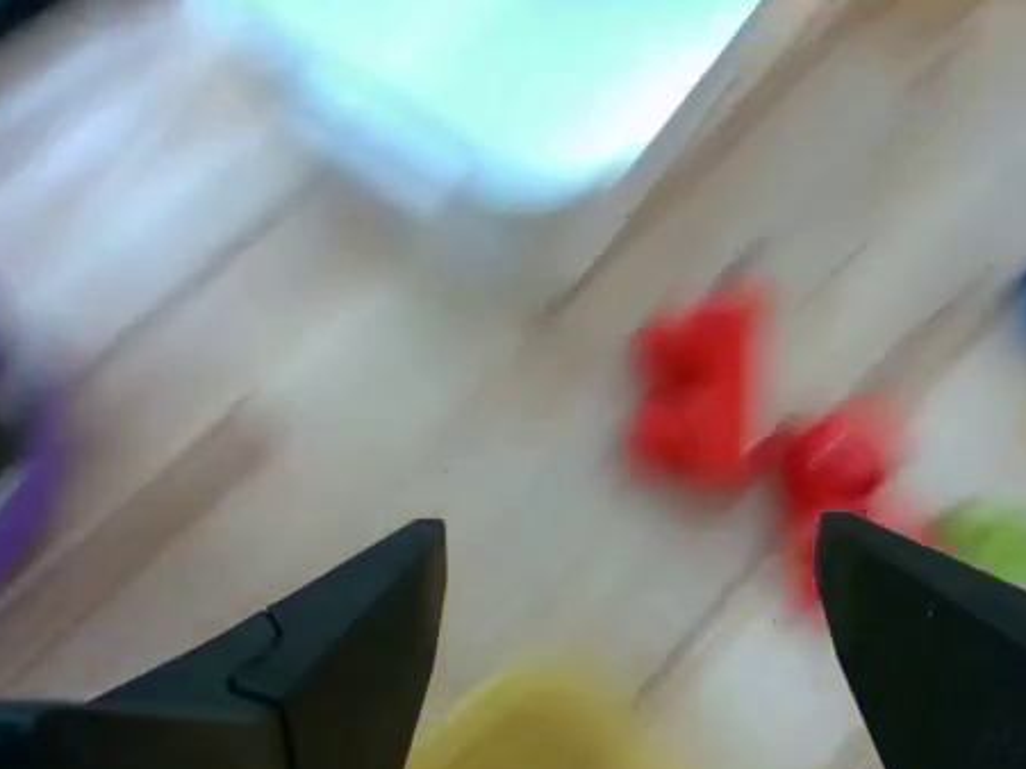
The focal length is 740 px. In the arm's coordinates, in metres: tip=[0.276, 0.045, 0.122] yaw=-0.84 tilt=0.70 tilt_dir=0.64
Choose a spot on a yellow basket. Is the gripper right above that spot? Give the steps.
Yellow basket: pixel (540, 754)
Spot straight below the gripper: (566, 621)
Error right in the image ≈ -0.008 m
Error up in the image ≈ -0.039 m
Image right, in the arm's axes = (cos(yaw), sin(yaw)) = (cos(-0.84), sin(-0.84)) = (0.667, -0.745)
Image up, in the arm's axes = (-sin(yaw), cos(yaw)) = (0.745, 0.667)
Move = error right × image right + error up × image up = -0.008 × (0.667, -0.745) + (-0.039) × (0.745, 0.667) = (-0.034, -0.020) m
Target = tip + move = (0.276, 0.045) + (-0.034, -0.020) = (0.242, 0.025) m
Distance to move = √((-0.034)² + (-0.020)²) = 0.039 m
Lined up (within 0.02 m)? 0.039 ≥ 0.02, so no
